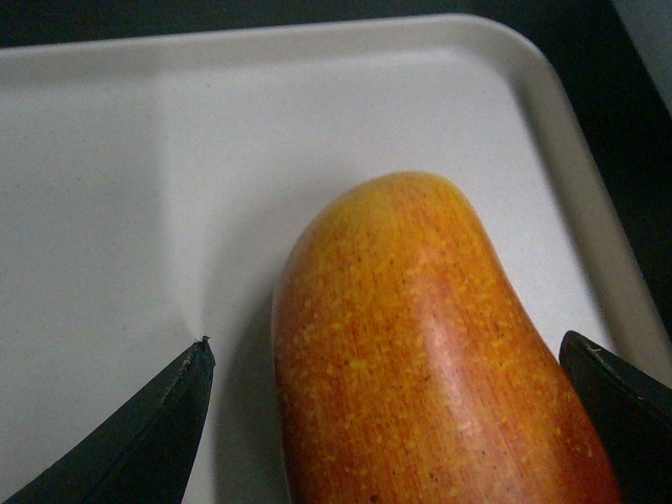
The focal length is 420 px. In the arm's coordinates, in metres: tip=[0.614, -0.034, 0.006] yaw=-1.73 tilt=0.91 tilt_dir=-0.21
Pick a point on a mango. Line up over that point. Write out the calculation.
Mango: at (420, 348)
Spot straight below the gripper: (383, 356)
Offset right in the picture ~ 0.002 m
Offset up in the picture ~ -0.004 m
Picture right, in the arm's axes = (cos(yaw), sin(yaw)) = (cos(-1.73), sin(-1.73)) = (-0.159, -0.987)
Picture up, in the arm's axes = (-sin(yaw), cos(yaw)) = (0.987, -0.159)
Move = offset right * picture right + offset up * picture up = 0.002 * (-0.159, -0.987) + (-0.004) * (0.987, -0.159) = (-0.004, -0.001) m
Target = tip + move = (0.614, -0.034) + (-0.004, -0.001) = (0.610, -0.035) m
Length of the move = sqrt((-0.004)**2 + (-0.001)**2) = 0.004 m
Already lined up (within 0.02 m)? 0.004 < 0.02, so yes
